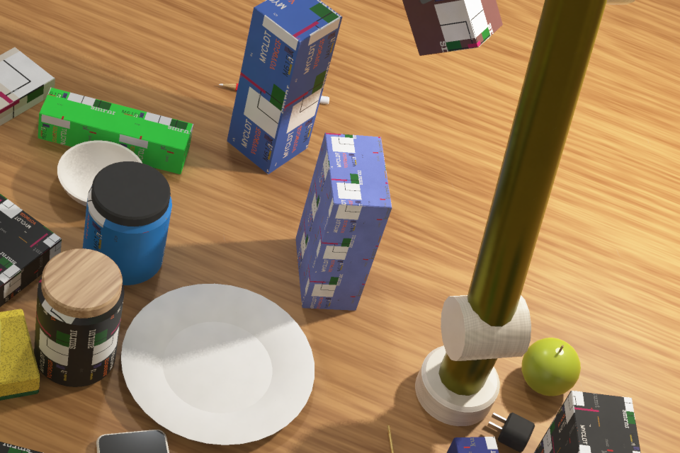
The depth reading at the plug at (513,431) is 4.5 ft.
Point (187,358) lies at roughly 4.5 ft from the camera.
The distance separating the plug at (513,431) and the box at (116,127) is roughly 1.8 ft.
